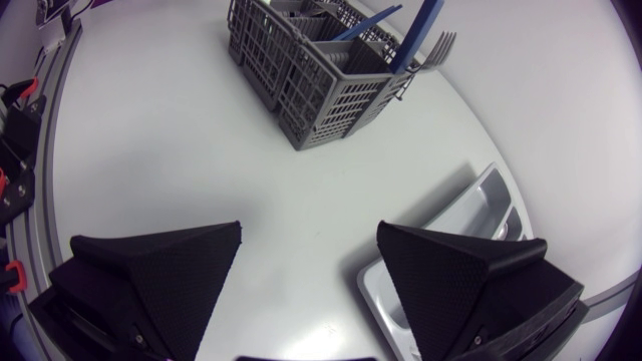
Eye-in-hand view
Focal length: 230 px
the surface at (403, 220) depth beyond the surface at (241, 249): 3.0 inches
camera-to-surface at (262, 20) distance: 7.9 inches
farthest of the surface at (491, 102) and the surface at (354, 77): The surface at (491, 102)
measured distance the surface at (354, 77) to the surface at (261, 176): 5.2 inches
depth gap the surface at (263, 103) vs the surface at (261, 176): 1.8 inches
